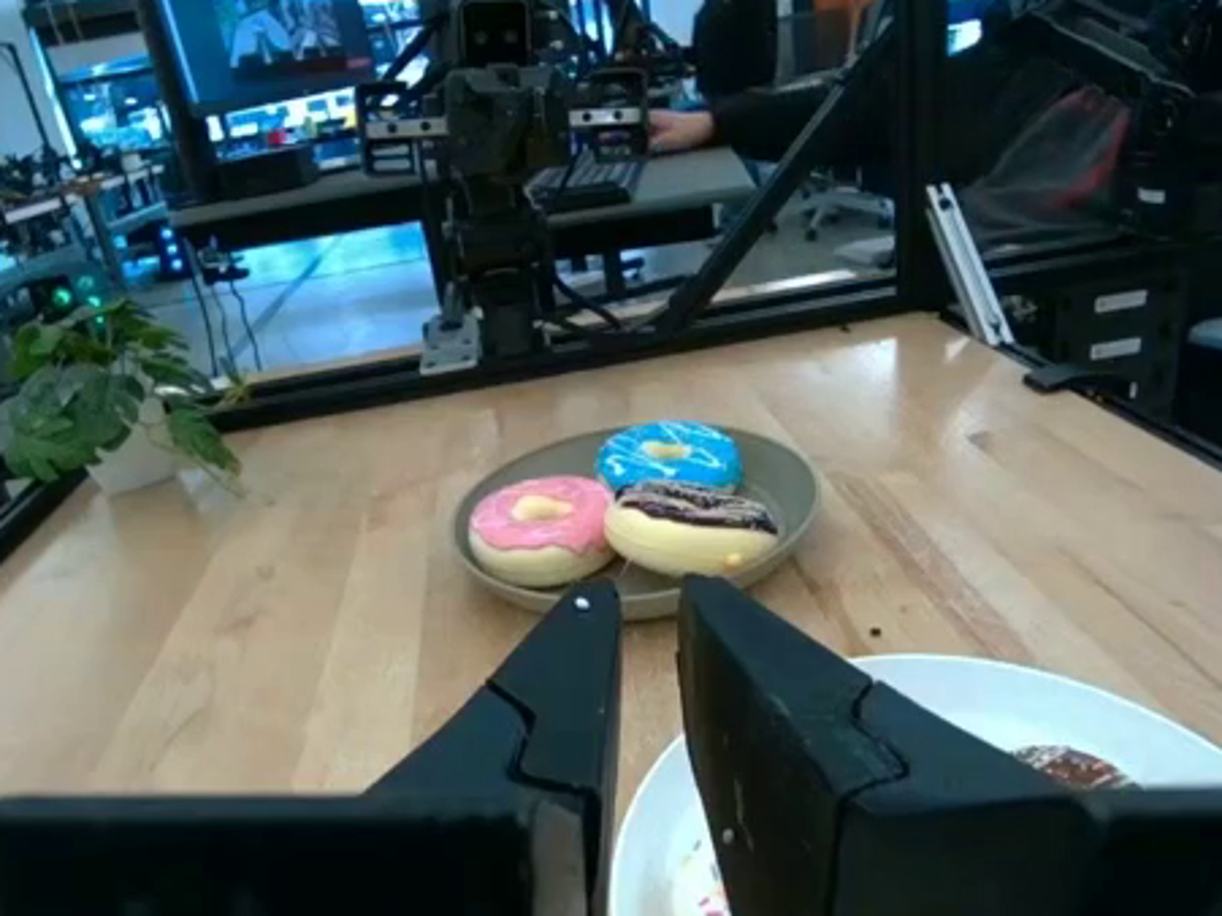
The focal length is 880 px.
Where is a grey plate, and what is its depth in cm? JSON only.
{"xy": [643, 600], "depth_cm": 39.4}
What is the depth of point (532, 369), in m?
0.764
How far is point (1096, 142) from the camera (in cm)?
85.3
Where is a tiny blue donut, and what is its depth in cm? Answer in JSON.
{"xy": [662, 451], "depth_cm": 50.8}
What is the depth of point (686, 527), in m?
0.396
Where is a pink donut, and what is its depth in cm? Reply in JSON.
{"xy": [535, 535], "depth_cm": 44.3}
